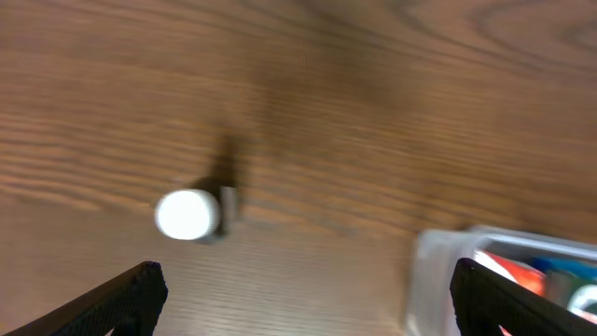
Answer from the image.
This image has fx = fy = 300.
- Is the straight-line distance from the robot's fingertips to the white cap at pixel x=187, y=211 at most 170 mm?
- Yes.
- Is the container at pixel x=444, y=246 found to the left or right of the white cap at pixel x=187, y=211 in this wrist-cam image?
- Right.
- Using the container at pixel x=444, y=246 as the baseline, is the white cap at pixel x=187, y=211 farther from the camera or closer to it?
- Closer.
